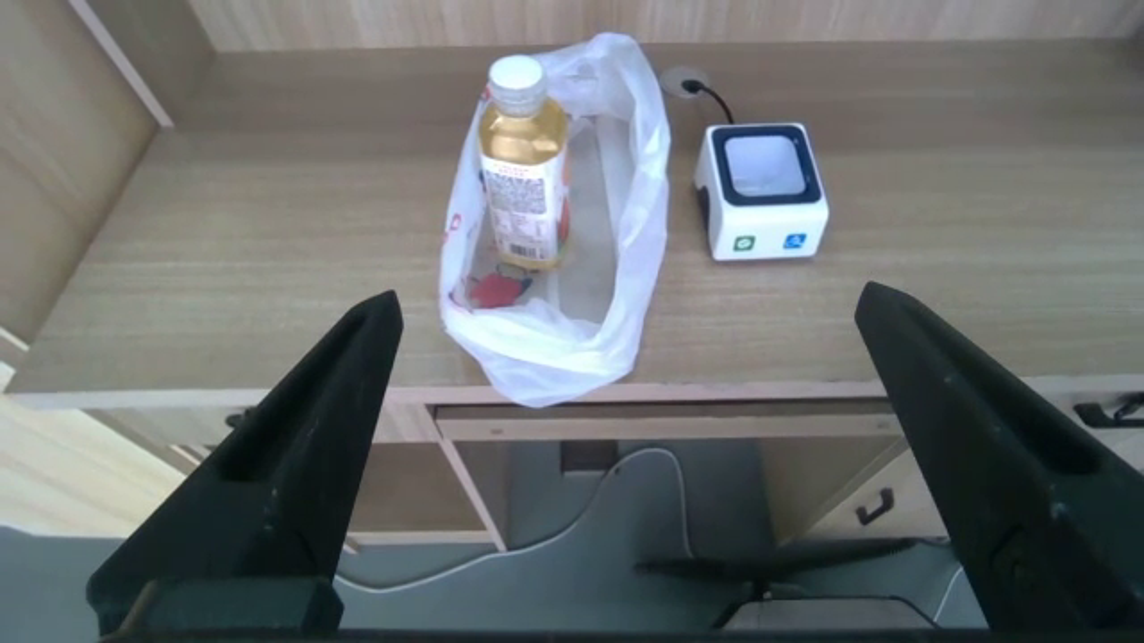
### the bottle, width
approximately 5.8 centimeters

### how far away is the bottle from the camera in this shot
approximately 38.9 centimeters

